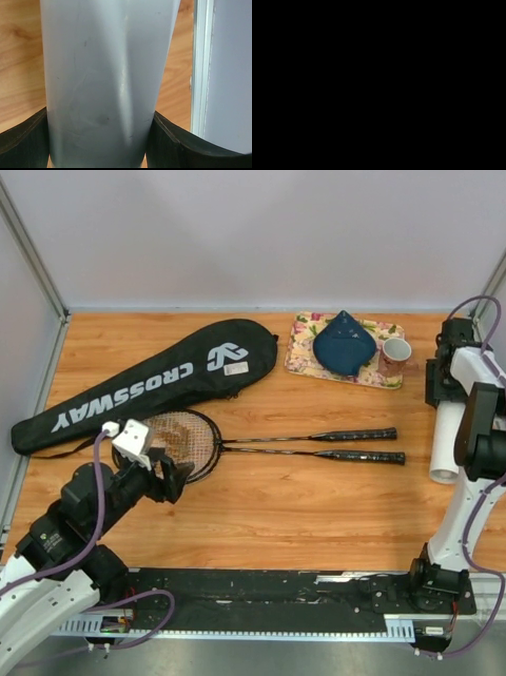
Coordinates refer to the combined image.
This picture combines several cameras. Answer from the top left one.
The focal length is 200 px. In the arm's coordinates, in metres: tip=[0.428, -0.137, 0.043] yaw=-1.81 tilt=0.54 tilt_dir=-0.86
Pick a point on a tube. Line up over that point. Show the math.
Tube: at (106, 68)
Where the gripper would land: (88, 110)
Gap right in the image ≈ -0.004 m
Gap up in the image ≈ 0.050 m
Image right, in the arm's axes = (cos(yaw), sin(yaw)) = (cos(-1.81), sin(-1.81)) = (-0.237, -0.972)
Image up, in the arm's axes = (-sin(yaw), cos(yaw)) = (0.972, -0.237)
Move = gap right × image right + gap up × image up = -0.004 × (-0.237, -0.972) + 0.050 × (0.972, -0.237) = (0.050, -0.008) m
Target = tip + move = (0.428, -0.137) + (0.050, -0.008) = (0.478, -0.145) m
Length of the move = √(0.050² + (-0.008)²) = 0.051 m
Lined up already (within 0.02 m)? 0.051 ≥ 0.02, so no
